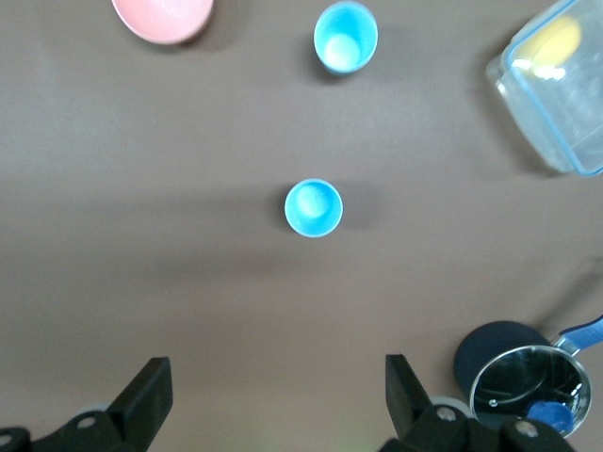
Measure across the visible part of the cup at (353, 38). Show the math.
Actual size: about 8.2 cm
Opposite edges: (314, 38), (377, 38)
Apparent size = 377 - 314 = 63 px
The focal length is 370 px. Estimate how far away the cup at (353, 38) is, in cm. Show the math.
Distance = focal length * actual size / apparent size = 370 * 8.2 / 63 = 48.2 cm
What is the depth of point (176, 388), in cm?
64.5
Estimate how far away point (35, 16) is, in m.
0.524
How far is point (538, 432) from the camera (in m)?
0.092
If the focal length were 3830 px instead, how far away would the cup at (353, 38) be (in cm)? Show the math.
Distance = focal length * actual size / apparent size = 3830 * 8.2 / 63 = 498.5 cm
